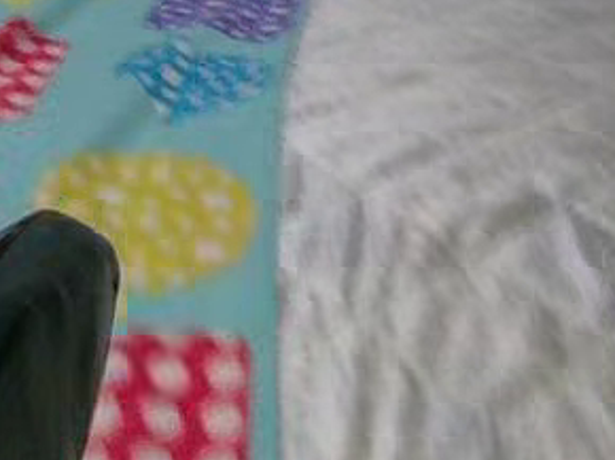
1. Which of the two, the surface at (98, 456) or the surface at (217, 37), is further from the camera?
the surface at (217, 37)
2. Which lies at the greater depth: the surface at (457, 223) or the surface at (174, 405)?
the surface at (457, 223)
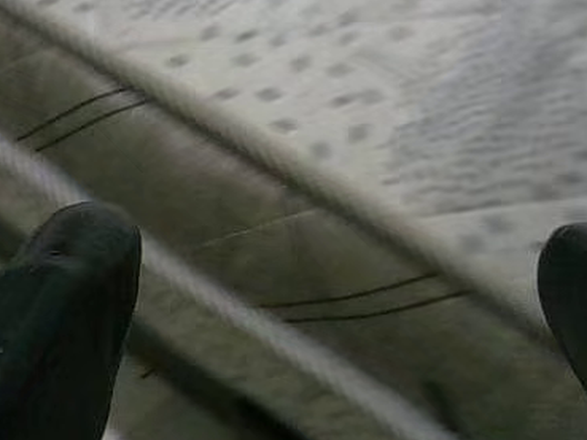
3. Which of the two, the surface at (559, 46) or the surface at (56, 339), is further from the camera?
the surface at (559, 46)
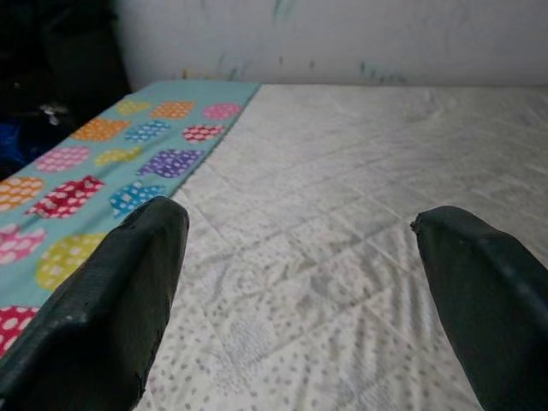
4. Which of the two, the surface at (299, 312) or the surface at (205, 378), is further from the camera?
the surface at (299, 312)
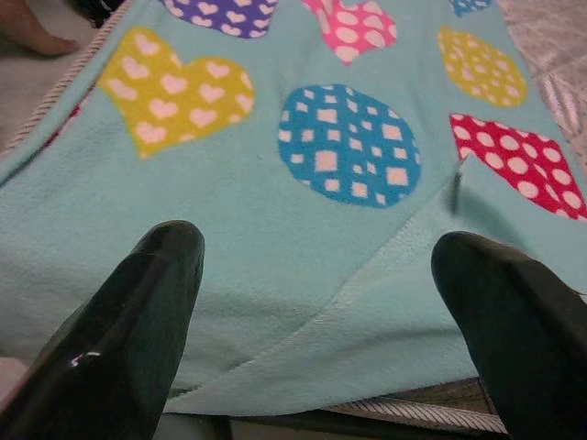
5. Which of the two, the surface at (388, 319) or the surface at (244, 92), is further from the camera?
the surface at (244, 92)
